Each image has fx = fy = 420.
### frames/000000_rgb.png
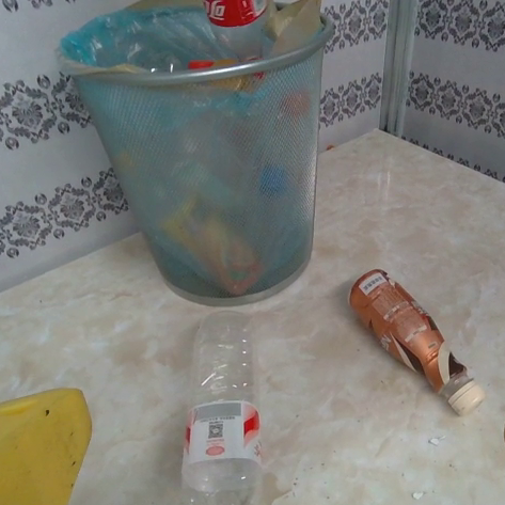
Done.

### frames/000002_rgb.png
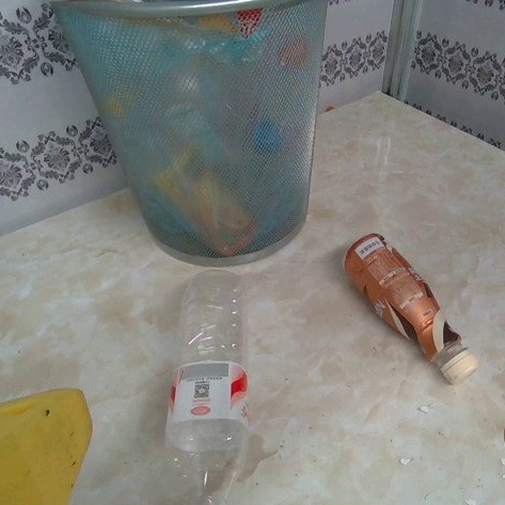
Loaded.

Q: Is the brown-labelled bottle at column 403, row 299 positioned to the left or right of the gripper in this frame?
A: Right
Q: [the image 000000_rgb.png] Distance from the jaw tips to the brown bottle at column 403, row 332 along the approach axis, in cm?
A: ~26.9cm
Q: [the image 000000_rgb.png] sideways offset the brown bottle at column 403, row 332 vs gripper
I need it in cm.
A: Right 10.4cm
